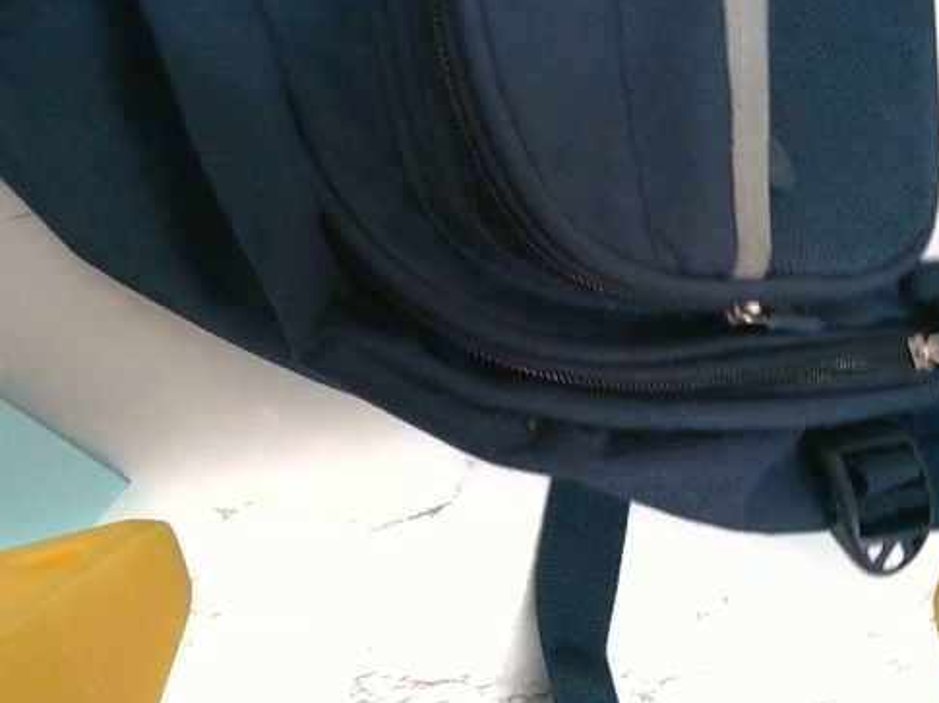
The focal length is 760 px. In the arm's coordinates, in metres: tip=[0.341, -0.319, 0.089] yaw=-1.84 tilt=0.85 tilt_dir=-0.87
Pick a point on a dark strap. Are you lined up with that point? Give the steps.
Dark strap: pixel (583, 649)
Where the gripper would land if lowered vertically: (368, 522)
Error right in the picture ≈ 0.053 m
Error up in the picture ≈ -0.032 m
Picture right, in the arm's axes = (cos(yaw), sin(yaw)) = (cos(-1.84), sin(-1.84)) = (-0.266, -0.964)
Picture up, in the arm's axes = (-sin(yaw), cos(yaw)) = (0.964, -0.266)
Move = error right * picture right + error up * picture up = 0.053 * (-0.266, -0.964) + (-0.032) * (0.964, -0.266) = (-0.045, -0.043) m
Goal = tip + move = (0.341, -0.319) + (-0.045, -0.043) = (0.296, -0.362) m
Length of the move = sqrt((-0.045)^2 + (-0.043)^2) = 0.062 m
Lined up (within 0.02 m)? 0.062 >= 0.02, so no
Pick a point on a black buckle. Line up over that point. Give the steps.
Black buckle: pixel (883, 498)
Where the gripper would land if lowered vertically: (368, 522)
Error right in the picture ≈ 0.118 m
Error up in the picture ≈ 0.005 m
Picture right, in the arm's axes = (cos(yaw), sin(yaw)) = (cos(-1.84), sin(-1.84)) = (-0.266, -0.964)
Picture up, in the arm's axes = (-sin(yaw), cos(yaw)) = (0.964, -0.266)
Move = error right * picture right + error up * picture up = 0.118 * (-0.266, -0.964) + 0.005 * (0.964, -0.266) = (-0.027, -0.115) m
Goal = tip + move = (0.341, -0.319) + (-0.027, -0.115) = (0.314, -0.434) m
Length of the move = sqrt((-0.027)^2 + (-0.115)^2) = 0.118 m
Lined up before the move (within 0.02 m)? 0.118 >= 0.02, so no
